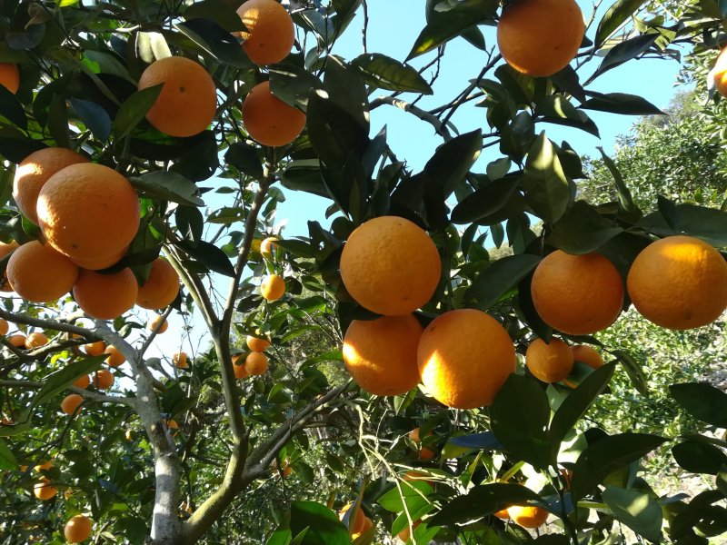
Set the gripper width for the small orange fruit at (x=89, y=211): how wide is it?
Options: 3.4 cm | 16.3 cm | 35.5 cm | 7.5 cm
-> 7.5 cm
